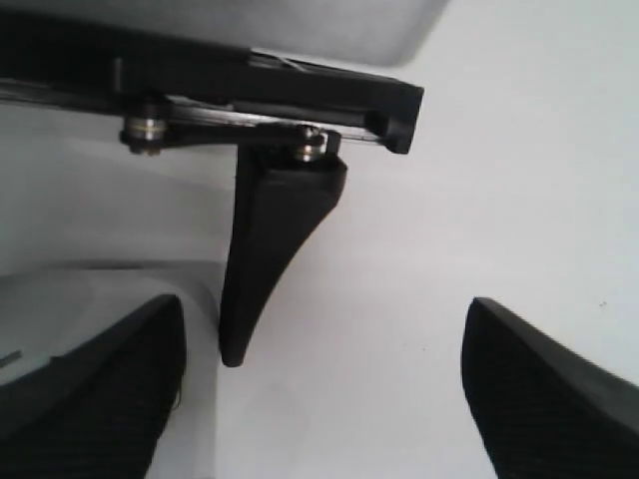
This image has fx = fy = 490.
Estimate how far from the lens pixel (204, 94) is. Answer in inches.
4.1 inches.
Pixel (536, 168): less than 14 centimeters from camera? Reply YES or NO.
NO.
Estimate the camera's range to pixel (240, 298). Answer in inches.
5.6 inches.
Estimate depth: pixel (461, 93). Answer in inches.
9.5 inches.
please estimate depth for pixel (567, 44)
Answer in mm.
272 millimeters.
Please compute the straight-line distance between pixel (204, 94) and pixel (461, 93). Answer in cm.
17.1 centimeters.
